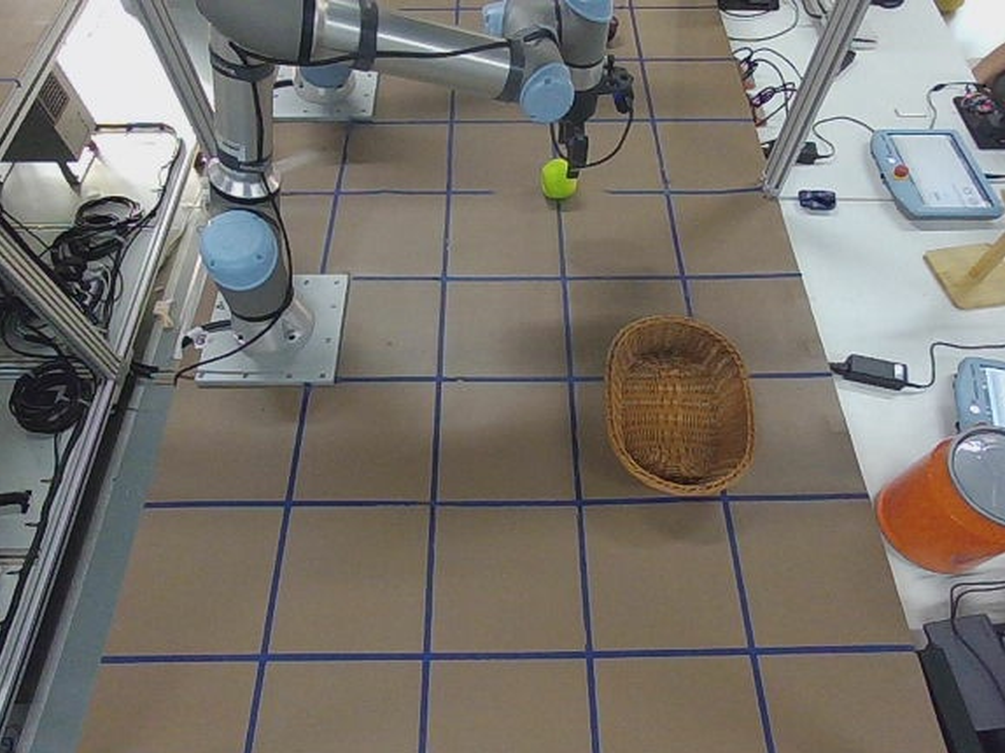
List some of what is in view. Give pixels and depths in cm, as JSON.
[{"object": "small blue device", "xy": [811, 198], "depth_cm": 149.2}, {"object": "black power adapter", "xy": [883, 373], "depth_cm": 125.3}, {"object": "black laptop stand", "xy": [995, 690], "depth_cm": 90.2}, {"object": "wooden stand", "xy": [979, 275], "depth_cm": 136.5}, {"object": "aluminium frame post", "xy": [837, 35], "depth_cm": 110.3}, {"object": "orange bucket with grey lid", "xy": [963, 499], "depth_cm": 92.5}]
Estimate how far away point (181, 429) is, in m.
1.127
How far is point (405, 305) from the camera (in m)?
1.264
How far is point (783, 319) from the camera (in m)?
1.239
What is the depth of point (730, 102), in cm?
157.1
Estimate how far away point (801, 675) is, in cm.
92.9
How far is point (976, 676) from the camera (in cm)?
91.7
